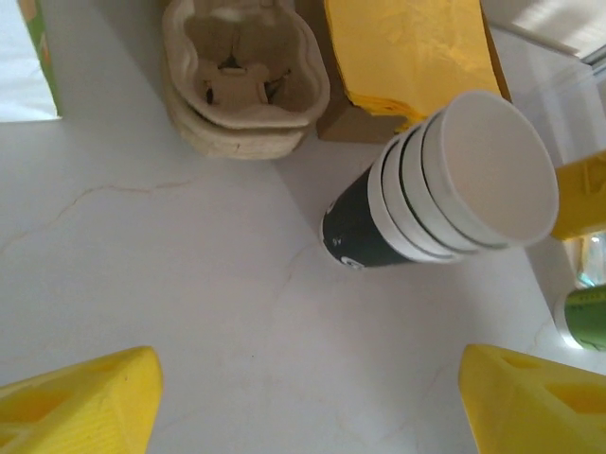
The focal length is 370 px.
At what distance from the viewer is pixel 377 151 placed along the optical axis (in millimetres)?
373

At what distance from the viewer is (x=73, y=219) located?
248 millimetres

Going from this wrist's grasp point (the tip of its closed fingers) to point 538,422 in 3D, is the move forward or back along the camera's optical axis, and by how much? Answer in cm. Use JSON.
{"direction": "back", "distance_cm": 2.9}

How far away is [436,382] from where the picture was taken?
0.329 metres

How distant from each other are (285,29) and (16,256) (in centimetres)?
23.6

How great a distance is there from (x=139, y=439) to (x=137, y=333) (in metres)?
0.179

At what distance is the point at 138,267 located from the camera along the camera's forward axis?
257 mm

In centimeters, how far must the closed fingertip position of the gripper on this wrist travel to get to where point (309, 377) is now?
20.8

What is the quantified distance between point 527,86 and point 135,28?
0.513 metres

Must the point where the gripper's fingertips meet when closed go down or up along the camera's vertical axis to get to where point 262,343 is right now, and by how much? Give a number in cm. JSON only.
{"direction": "down", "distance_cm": 5.3}

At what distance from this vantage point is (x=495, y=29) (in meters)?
0.540

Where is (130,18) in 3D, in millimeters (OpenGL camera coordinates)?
(-143, 171, -303)

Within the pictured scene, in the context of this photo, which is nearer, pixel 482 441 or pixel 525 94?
pixel 482 441

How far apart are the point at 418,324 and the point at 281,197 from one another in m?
0.170

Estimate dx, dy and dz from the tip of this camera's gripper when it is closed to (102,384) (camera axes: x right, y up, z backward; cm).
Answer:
(-4.1, 0.4, 2.2)

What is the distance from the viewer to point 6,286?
224mm

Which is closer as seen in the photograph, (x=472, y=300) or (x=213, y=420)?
(x=213, y=420)

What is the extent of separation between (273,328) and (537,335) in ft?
0.981

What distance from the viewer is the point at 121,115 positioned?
0.917ft

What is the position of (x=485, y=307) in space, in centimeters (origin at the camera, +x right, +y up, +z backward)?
(18.5, -8.3, -37.6)

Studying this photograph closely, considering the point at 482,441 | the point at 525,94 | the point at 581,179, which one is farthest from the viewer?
the point at 525,94

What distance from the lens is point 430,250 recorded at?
21.8 centimetres

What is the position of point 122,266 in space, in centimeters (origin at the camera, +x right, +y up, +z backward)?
(-12.4, -2.7, -25.3)

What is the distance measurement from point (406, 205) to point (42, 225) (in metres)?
0.230

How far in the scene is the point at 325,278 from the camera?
312 millimetres

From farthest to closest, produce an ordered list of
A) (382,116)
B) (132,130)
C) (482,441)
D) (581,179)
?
(581,179) → (382,116) → (132,130) → (482,441)

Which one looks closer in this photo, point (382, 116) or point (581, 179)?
point (382, 116)
